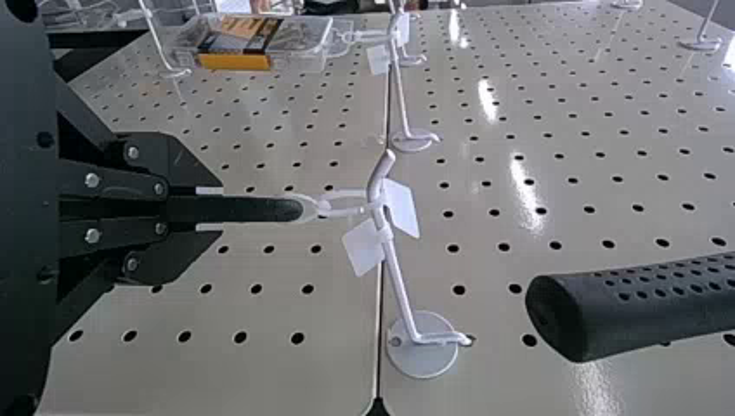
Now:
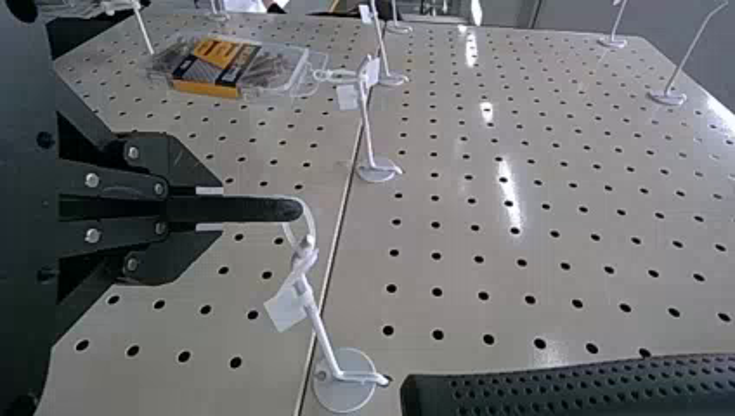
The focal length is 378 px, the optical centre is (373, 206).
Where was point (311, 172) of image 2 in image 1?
[344, 149]
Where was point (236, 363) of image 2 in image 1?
[296, 339]
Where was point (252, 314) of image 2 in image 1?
[307, 288]
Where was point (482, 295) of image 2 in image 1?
[554, 245]
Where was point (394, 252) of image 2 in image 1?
[448, 213]
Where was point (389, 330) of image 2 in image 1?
[460, 289]
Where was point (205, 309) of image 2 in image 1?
[255, 289]
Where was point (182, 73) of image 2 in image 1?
[208, 46]
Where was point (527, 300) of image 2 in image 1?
[605, 245]
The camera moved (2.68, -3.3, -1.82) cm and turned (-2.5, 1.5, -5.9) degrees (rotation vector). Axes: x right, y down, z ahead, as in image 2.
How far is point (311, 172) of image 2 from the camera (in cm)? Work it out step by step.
Same point in image 1: (344, 149)
Lens distortion: small
Corrected for the turn = (344, 149) rotated by (2.5, -1.5, 5.9) degrees = (341, 129)
Parallax in y = 129 - 172 = -43 px
Pixels from centre = 129 - 206 = -77 px
Depth = (focal length × move down - pixels from centre × move ahead) / parallax = (378 × (-3.3) - (-77) × (-1.82)) / (-43) = (-1247.4 - 140.14) / (-43) = -1387.54 / (-43) = 32.3 cm
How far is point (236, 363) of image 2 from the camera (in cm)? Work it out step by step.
Same point in image 1: (296, 339)
Lens distortion: small
Corrected for the turn = (296, 339) rotated by (2.5, -1.5, 5.9) degrees = (274, 313)
Parallax in y = 313 - 363 = -50 px
Pixels from centre = 313 - 206 = 107 px
Depth = (focal length × move down - pixels from centre × move ahead) / parallax = (378 × (-3.3) - 107 × (-1.82)) / (-50) = (-1247.4 - (-194.74)) / (-50) = -1052.66 / (-50) = 21.1 cm
